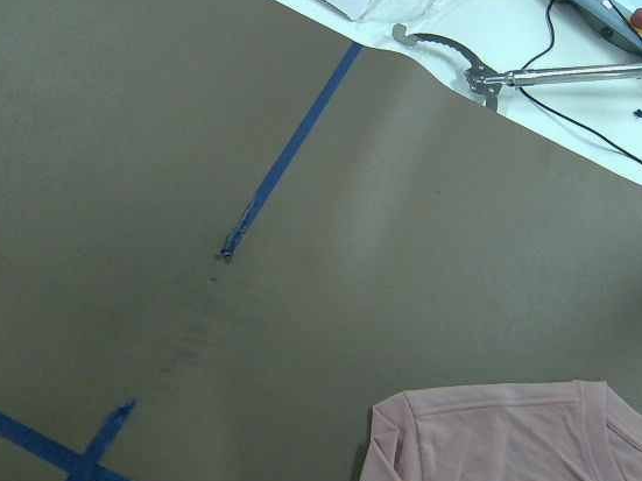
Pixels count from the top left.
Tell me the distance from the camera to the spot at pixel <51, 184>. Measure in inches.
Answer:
The camera is 14.6 inches from the spot at pixel <51, 184>.
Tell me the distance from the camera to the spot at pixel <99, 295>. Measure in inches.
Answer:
The camera is 13.5 inches from the spot at pixel <99, 295>.
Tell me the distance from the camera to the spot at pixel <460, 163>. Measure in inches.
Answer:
The camera is 18.0 inches from the spot at pixel <460, 163>.
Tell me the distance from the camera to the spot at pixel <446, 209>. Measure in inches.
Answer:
The camera is 17.0 inches from the spot at pixel <446, 209>.
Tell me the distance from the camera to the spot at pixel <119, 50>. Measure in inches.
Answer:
The camera is 17.2 inches from the spot at pixel <119, 50>.
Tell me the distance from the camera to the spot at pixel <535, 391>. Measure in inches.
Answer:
The camera is 14.6 inches from the spot at pixel <535, 391>.
